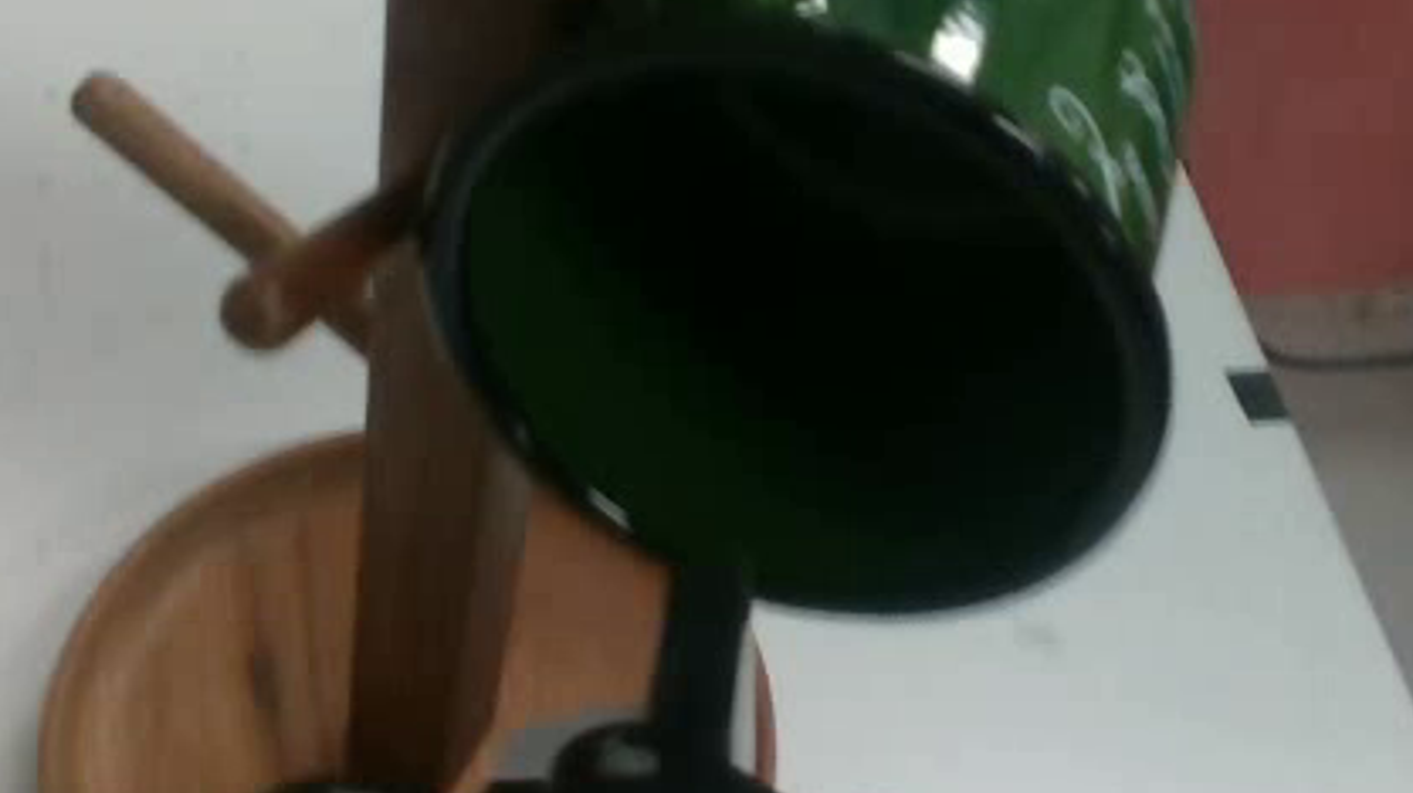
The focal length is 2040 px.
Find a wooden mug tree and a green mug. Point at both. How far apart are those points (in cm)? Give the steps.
Wooden mug tree: pixel (418, 560), depth ≈ 35.9 cm
Green mug: pixel (794, 259), depth ≈ 31.3 cm
Offset across the image ≈ 8.6 cm
Depth offset = 35.9 − 31.3 = 4.6 cm
Total distance = √(offset across the image² + depth offset²) = √(8.6² + 4.6²) = 9.8 cm
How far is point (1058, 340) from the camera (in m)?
0.280
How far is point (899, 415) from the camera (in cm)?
29.1
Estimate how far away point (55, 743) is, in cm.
41.7
